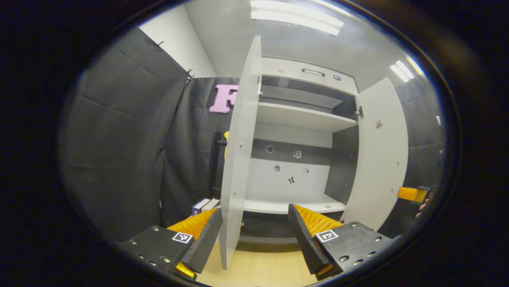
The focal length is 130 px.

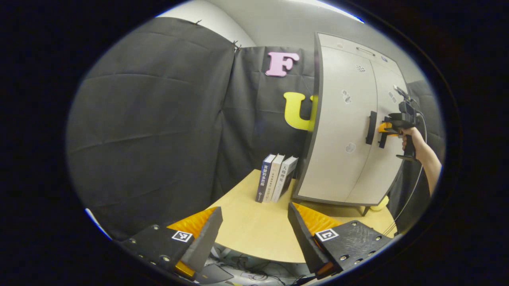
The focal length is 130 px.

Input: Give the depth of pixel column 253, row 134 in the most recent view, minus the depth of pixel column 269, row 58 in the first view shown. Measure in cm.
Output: 54.5cm
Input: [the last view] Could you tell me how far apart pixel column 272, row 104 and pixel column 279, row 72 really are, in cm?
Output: around 37.1cm
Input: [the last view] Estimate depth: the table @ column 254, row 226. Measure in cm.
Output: around 45.4cm
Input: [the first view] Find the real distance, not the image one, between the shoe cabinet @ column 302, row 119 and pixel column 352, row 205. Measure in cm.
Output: around 53.1cm
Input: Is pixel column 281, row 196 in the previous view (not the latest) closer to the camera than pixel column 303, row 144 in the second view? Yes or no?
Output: yes
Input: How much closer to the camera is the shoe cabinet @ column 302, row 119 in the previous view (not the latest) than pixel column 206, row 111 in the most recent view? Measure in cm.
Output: 27.5cm
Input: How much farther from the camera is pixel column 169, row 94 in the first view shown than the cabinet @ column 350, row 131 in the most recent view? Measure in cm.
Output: 42.0cm
